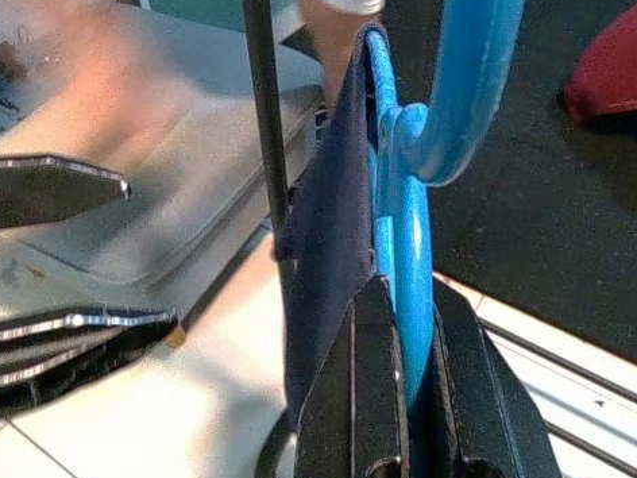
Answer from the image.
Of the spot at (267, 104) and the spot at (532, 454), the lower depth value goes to the spot at (532, 454).
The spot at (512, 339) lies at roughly 920 mm from the camera.
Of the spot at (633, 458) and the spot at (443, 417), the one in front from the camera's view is the spot at (443, 417).
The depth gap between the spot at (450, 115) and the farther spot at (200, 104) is 783 mm.
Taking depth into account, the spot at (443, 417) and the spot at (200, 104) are 833 mm apart.
